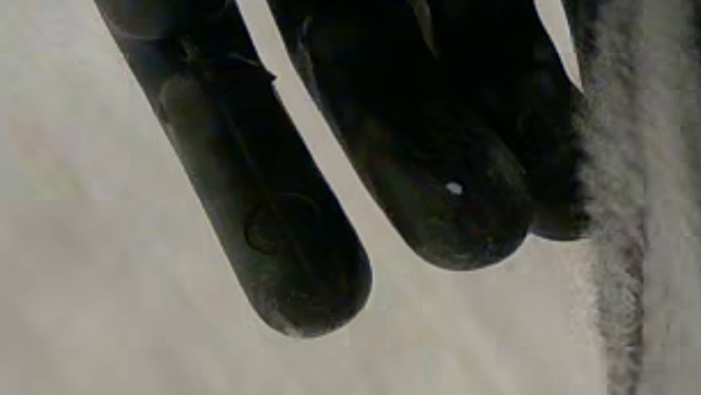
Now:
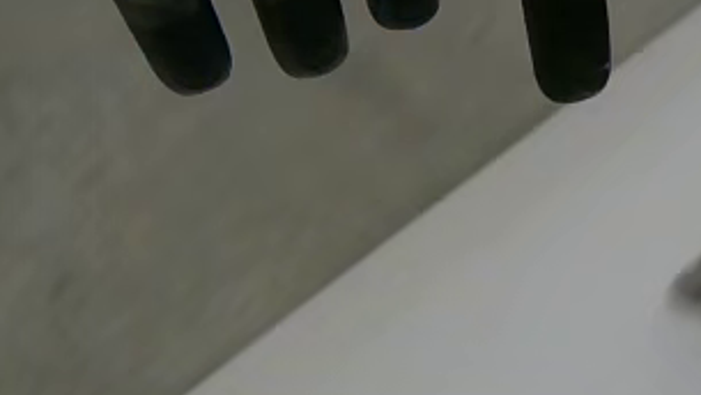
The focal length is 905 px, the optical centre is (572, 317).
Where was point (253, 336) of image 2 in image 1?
out of view
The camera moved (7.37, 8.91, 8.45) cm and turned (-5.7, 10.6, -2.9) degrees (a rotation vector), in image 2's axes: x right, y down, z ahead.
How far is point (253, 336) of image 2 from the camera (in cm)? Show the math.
Same point in image 1: out of view, so can't triangulate
Depth ≈ 61.1 cm
